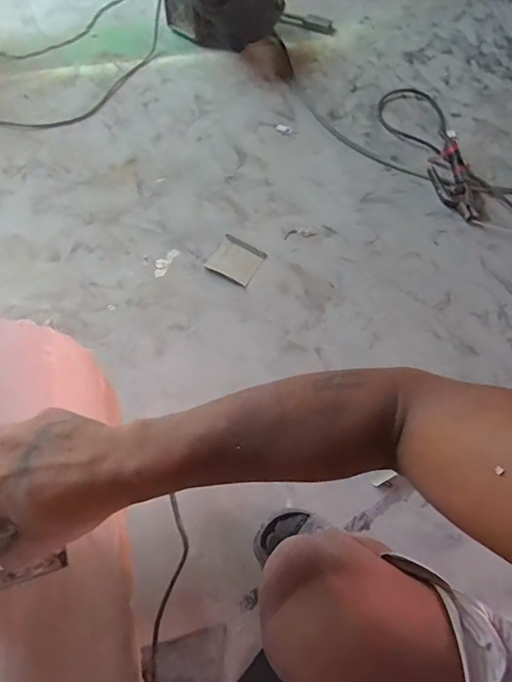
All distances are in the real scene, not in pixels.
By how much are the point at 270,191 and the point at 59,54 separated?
99.6 centimetres

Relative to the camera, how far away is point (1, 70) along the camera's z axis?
57.48 inches

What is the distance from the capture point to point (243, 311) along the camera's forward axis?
3.302ft

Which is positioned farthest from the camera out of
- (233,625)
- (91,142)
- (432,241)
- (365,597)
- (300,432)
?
(91,142)

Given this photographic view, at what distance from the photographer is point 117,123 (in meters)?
1.30

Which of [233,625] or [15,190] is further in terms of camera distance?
[15,190]

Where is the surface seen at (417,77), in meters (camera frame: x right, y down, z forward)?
(0.535, -0.870, 1.458)

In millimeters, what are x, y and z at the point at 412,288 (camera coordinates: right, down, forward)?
(375, -127, 1059)

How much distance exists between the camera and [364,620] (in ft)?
1.15

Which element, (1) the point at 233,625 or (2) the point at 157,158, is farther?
(2) the point at 157,158

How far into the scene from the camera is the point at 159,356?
3.140ft

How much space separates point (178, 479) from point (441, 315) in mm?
897

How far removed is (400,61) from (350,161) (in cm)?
52.7

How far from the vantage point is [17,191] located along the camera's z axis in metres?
1.16

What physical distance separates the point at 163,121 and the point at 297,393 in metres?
1.25

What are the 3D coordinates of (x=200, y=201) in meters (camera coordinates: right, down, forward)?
(-0.149, -0.373, 1.180)

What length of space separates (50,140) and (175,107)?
15.05 inches

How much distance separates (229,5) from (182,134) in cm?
51.1

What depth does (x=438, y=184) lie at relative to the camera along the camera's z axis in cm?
121.5

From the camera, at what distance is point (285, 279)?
3.517 ft

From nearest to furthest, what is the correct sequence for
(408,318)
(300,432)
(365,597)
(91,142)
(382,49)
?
(300,432) < (365,597) < (408,318) < (91,142) < (382,49)

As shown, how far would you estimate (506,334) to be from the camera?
1.02m

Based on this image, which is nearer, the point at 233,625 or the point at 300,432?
the point at 300,432
